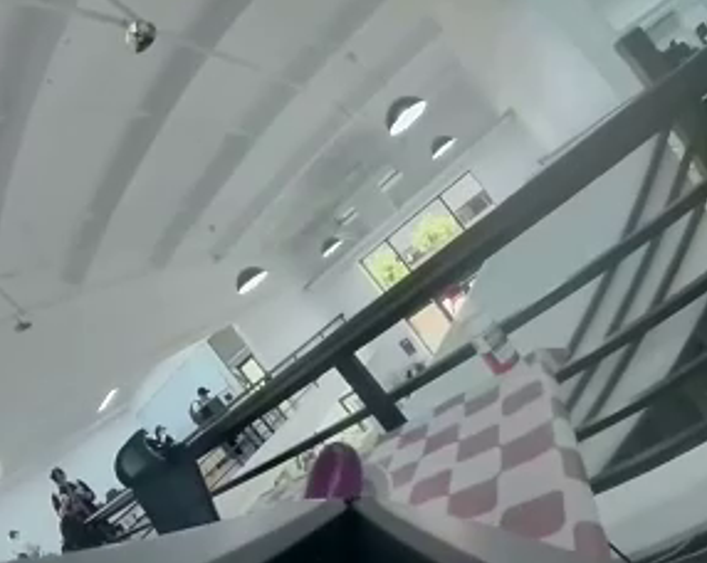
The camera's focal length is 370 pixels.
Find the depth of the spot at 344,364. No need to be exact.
around 1.1 meters
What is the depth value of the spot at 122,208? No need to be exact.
around 4.0 meters
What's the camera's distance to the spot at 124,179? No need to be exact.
around 3.8 meters
